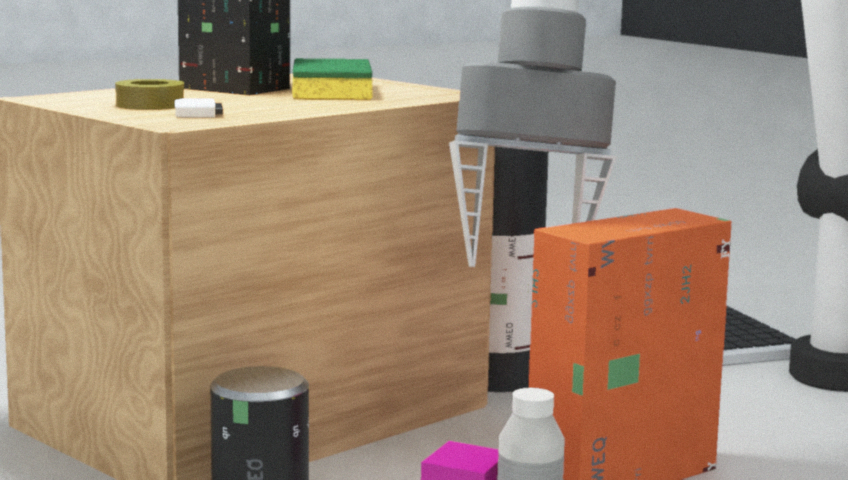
**Question:** What's the range from the camera to the spot at pixel (74, 332)? Answer in a sentence.
**Answer:** The spot at pixel (74, 332) is at a depth of 4.1ft.

**Question:** How far are the bottle located at (531, 439) and the box located at (632, 341) from each other? Answer in a sentence.
**Answer:** As the crow flies, the bottle located at (531, 439) to the box located at (632, 341) is 0.4ft.

**Question:** How far away from the viewer does the bottle located at (531, 439) sit? Answer in a sentence.
**Answer:** The z-distance from the camera to the bottle located at (531, 439) is 3.7ft.

**Question:** The plug located at (198, 108) — depth? Answer in a sentence.
**Answer:** From where the picture was taken, the plug located at (198, 108) is about 4.0ft away.

**Question:** Does the camera see the sponge located at (332, 79) at a greater distance than the spot at pixel (157, 184)? (yes/no)
**Answer:** yes

**Question:** Which one is closer to the lens, the spot at pixel (560, 218) or the spot at pixel (410, 186), in this image? Answer in a sentence.
**Answer:** Of the spot at pixel (560, 218) and the spot at pixel (410, 186), nearest the camera position is the spot at pixel (410, 186).

**Question:** Depth reading at the box located at (632, 341)? Answer in a sentence.
**Answer:** The depth of the box located at (632, 341) is 3.9ft.

**Question:** the depth at the spot at pixel (505, 159)? Answer in a sentence.
**Answer:** The spot at pixel (505, 159) is at a depth of 4.7ft.

